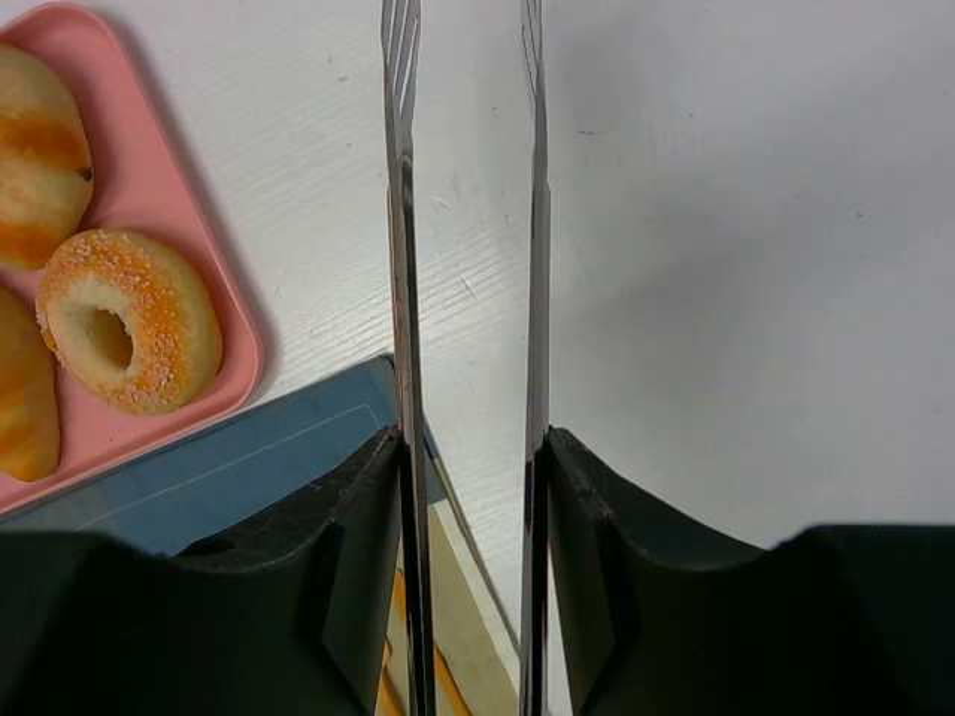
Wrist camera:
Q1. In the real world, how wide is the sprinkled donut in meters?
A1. About 0.093 meters.

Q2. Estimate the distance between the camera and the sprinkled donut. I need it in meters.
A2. About 0.274 meters.

